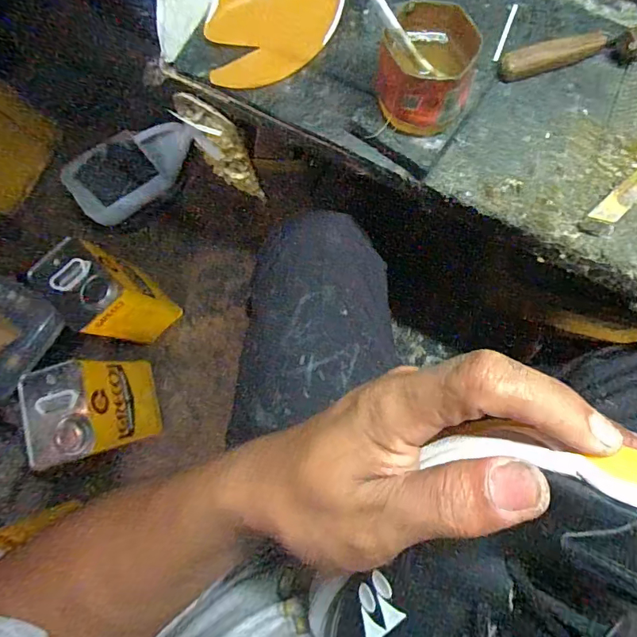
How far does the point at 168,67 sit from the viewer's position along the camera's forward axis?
0.45m

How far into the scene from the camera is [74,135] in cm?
86.4

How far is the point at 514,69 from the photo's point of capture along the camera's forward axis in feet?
1.26

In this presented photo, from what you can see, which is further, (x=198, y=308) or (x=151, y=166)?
(x=198, y=308)

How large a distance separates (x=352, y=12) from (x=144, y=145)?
0.63 metres

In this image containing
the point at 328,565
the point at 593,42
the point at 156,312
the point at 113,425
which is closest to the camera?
the point at 328,565

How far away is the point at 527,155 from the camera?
1.270ft

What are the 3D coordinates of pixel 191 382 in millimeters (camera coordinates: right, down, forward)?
(-286, 139, 1128)

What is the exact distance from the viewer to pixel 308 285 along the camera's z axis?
500 millimetres

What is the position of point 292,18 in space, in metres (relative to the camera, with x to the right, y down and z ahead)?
(-0.025, -0.299, 0.417)

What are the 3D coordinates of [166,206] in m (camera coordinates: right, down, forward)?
(-0.336, -0.264, 1.049)

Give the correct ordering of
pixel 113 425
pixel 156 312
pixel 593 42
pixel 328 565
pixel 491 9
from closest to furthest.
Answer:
pixel 328 565
pixel 593 42
pixel 491 9
pixel 113 425
pixel 156 312

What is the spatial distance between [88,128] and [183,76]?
1.645 ft

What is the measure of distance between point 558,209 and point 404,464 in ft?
1.03

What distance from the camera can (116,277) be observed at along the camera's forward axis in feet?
2.81

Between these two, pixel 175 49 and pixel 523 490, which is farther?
pixel 175 49

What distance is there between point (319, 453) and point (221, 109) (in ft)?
1.37

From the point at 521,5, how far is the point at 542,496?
18.96 inches

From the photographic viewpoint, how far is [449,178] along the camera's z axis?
0.39 metres

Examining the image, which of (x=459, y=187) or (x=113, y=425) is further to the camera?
(x=113, y=425)

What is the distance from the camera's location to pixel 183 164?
101.4 cm

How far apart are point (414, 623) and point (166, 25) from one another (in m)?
0.50

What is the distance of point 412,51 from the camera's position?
1.093 feet
